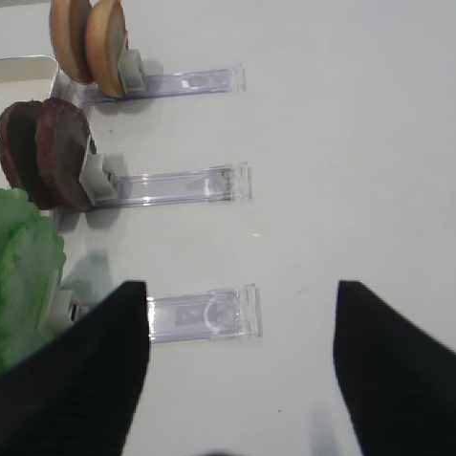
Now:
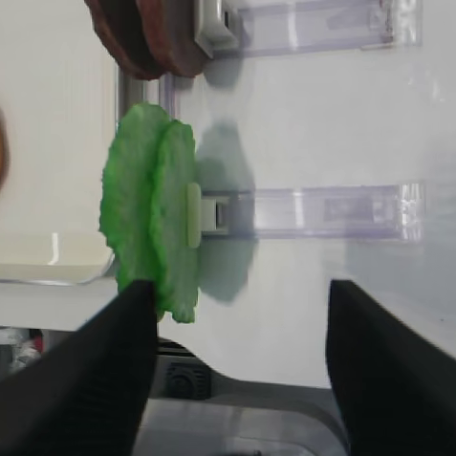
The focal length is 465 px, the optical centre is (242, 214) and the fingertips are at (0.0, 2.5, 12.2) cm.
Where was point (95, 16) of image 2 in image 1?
[1, 146]
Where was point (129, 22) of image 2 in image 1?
[28, 157]
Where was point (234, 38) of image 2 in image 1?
[114, 191]
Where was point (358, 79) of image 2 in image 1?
[207, 220]
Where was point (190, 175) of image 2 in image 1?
[53, 264]
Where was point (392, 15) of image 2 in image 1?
[230, 181]
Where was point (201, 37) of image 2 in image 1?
[84, 180]
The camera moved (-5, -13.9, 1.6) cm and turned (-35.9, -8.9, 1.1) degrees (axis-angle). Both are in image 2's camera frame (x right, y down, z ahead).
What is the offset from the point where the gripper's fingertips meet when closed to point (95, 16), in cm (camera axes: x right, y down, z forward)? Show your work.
In image 1: (1, 146)
Lens distortion: small
Without the rotation = (1, 146) rotated by (35.9, 8.9, -1.1) degrees = (17, -208)
Disparity in y = -208 - 16 = -224 px
Pixels from centre = -208 - 214 = -422 px
Depth = (focal length * move down - pixels from centre * move ahead) / disparity = (465 * (-13.9) - (-422) * 1.6) / (-224) = (-6463.5 - (-675.2)) / (-224) = -5788.3 / (-224) = 25.8 cm
Right of the camera = (x - centre x) * depth / focal length = (95 - 242) * 25.8 / 465 = -8.2 cm
Down from the camera = (y - centre y) * depth / focal length = (16 - 214) * 25.8 / 465 = -11.0 cm
From the fingertips = (right, down, depth) - fingertips = (-8.2, -11.0, 25.8) - (0.0, 2.5, 12.2) = (-8.2, -13.5, 13.6) cm
Between the fingers? no
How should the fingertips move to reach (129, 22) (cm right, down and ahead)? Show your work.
In image 1: (28, 157)
Lens distortion: small
Without the rotation = (28, 157) rotated by (35.9, 8.9, -1.1) degrees = (53, -193)
Disparity in y = -193 - 22 = -215 px
Pixels from centre = -193 - 214 = -407 px
Depth = (focal length * move down - pixels from centre * move ahead) / disparity = (465 * (-13.9) - (-407) * 1.6) / (-215) = (-6463.5 - (-651.2)) / (-215) = -5812.3 / (-215) = 27.0 cm
Right of the camera = (x - centre x) * depth / focal length = (129 - 242) * 27.0 / 465 = -6.6 cm
Down from the camera = (y - centre y) * depth / focal length = (22 - 214) * 27.0 / 465 = -11.1 cm
From the fingertips = (right, down, depth) - fingertips = (-6.6, -11.1, 27.0) - (0.0, 2.5, 12.2) = (-6.6, -13.6, 14.8) cm
Between the fingers? no
